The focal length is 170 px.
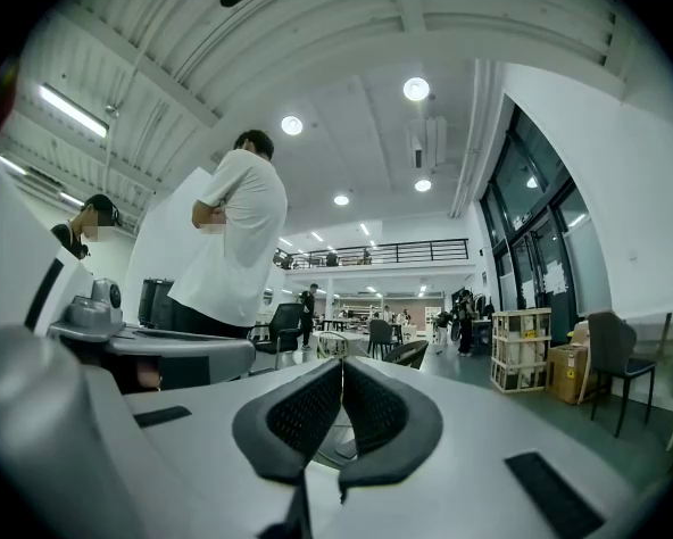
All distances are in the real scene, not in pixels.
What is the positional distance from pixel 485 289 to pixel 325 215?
6596 mm

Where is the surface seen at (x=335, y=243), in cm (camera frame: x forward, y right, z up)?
(742.4, -3.1, 111.9)

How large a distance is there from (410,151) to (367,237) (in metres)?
3.57

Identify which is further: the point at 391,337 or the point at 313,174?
the point at 313,174

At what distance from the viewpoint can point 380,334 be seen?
2718 mm

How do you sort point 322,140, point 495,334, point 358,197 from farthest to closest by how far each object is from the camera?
1. point 358,197
2. point 322,140
3. point 495,334

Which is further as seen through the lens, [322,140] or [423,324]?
[423,324]

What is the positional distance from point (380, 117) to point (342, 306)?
6.49 metres

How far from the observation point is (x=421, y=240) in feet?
19.17

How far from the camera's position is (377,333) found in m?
2.74

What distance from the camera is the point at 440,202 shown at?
5574 mm

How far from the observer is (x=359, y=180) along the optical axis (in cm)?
572.7

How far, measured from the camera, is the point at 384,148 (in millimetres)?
4394

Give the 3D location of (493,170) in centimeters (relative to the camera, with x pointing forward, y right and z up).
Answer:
(304.0, 401.3, 260.0)

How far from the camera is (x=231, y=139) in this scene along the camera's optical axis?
13.228ft

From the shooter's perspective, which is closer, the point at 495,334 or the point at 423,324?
the point at 495,334

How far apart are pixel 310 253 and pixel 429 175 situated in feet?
17.55

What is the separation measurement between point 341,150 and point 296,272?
4730mm

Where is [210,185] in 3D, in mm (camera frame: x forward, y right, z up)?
(530, -472, 311)

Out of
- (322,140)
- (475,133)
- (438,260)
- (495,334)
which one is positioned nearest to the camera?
(495,334)

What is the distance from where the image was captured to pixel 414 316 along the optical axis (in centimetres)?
622.5

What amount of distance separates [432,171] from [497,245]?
2.93 meters

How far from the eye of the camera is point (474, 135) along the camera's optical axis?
2600mm
